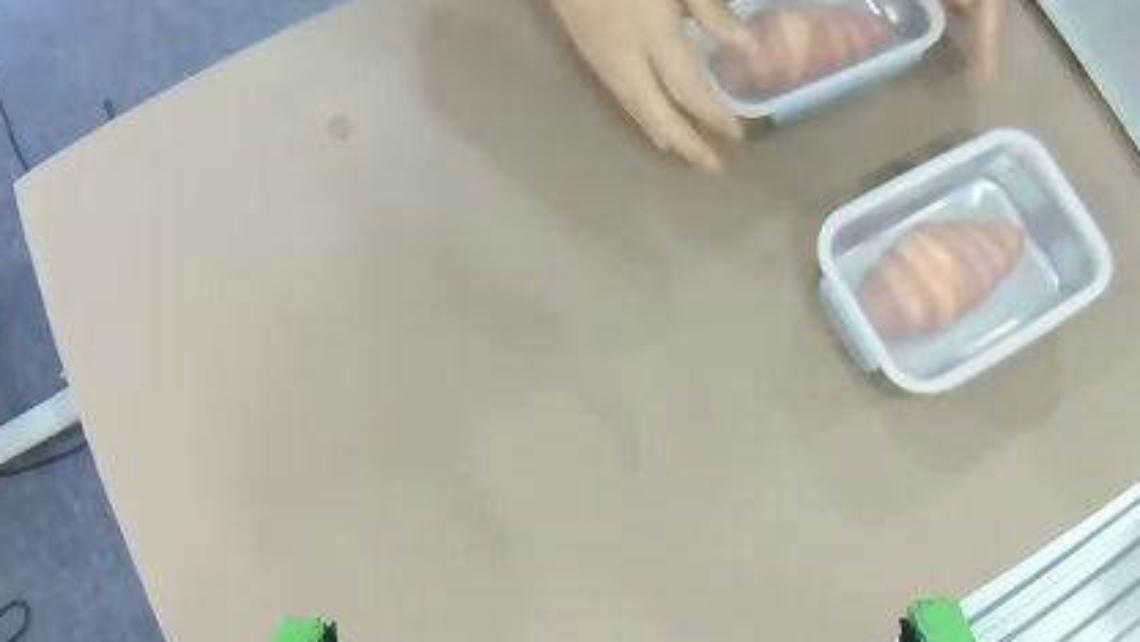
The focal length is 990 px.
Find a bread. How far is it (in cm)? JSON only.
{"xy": [941, 270], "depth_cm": 62.8}
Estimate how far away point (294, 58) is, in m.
0.701
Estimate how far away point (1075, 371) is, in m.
0.665
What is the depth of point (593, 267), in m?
0.671
